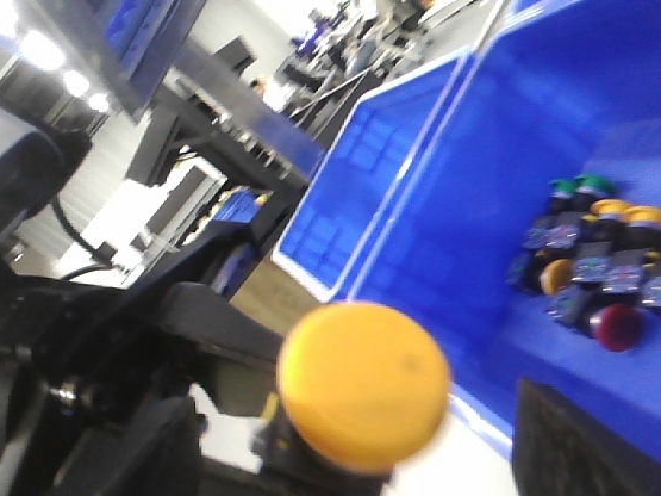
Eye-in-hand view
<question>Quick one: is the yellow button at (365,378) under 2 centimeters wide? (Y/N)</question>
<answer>N</answer>
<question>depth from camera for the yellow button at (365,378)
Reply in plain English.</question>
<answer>Along the camera's viewing axis, the yellow button at (365,378) is 12.4 centimeters out.</answer>
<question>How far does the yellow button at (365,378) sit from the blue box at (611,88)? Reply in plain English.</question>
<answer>Measured point to point, the blue box at (611,88) and the yellow button at (365,378) are 53.2 centimeters apart.</answer>
